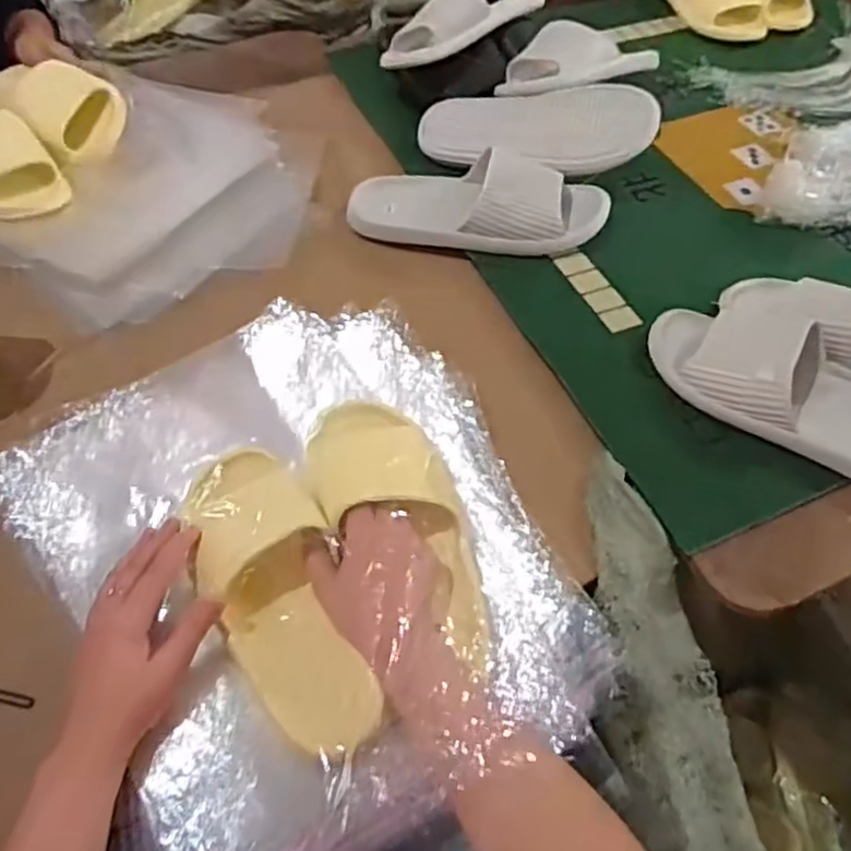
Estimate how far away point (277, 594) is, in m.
0.507
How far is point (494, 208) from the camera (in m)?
0.767
